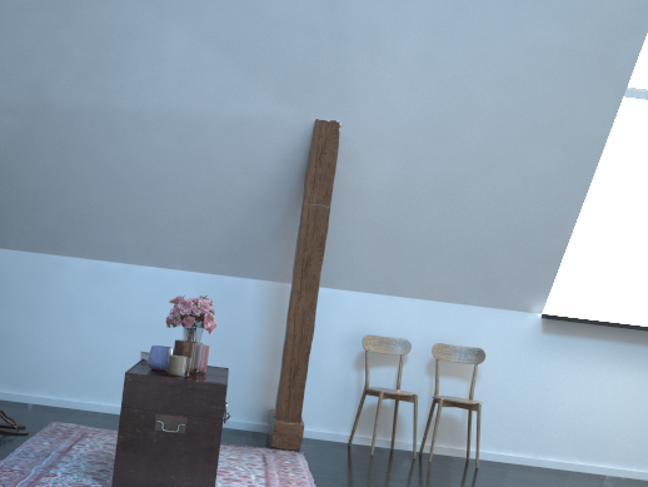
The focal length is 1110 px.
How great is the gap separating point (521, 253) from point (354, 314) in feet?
3.51

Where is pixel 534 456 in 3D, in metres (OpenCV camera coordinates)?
(1.31, 1.34, 7.07)

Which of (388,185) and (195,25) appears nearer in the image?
(195,25)

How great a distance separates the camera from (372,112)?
6211 mm

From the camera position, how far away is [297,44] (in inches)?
235

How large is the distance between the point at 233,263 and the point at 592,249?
57.2 ft

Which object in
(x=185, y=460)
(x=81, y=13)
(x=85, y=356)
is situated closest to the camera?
(x=185, y=460)

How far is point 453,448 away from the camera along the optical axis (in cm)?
702

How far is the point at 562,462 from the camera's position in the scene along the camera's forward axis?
7.07m

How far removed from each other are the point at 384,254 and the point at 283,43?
1543 mm

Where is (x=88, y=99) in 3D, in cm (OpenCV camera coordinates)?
(-132, -81, 618)

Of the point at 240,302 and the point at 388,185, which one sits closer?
the point at 388,185

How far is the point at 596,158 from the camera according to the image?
20.9ft

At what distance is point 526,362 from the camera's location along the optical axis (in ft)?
23.2

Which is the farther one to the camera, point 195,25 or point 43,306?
point 43,306

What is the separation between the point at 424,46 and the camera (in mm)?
5965

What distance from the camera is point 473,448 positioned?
23.1 feet

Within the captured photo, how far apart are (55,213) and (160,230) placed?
65 centimetres

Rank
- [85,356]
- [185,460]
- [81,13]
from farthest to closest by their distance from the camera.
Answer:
1. [85,356]
2. [81,13]
3. [185,460]

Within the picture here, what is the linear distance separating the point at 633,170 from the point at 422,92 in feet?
59.8

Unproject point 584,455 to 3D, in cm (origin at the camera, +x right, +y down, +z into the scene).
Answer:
(162, 133, 709)

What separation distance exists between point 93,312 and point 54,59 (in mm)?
1676

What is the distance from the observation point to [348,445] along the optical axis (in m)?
6.84
